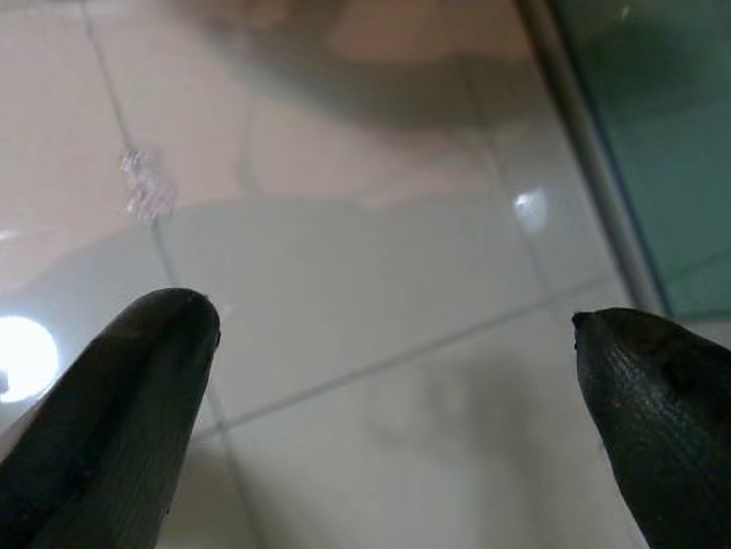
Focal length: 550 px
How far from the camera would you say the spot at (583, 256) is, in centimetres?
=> 89.3 centimetres
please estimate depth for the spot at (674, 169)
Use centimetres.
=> 88.5 centimetres
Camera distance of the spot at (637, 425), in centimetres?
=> 8.0 centimetres
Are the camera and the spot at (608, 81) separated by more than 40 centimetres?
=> yes
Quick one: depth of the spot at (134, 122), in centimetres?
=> 73.7 centimetres
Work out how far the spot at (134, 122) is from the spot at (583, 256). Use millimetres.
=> 710 millimetres
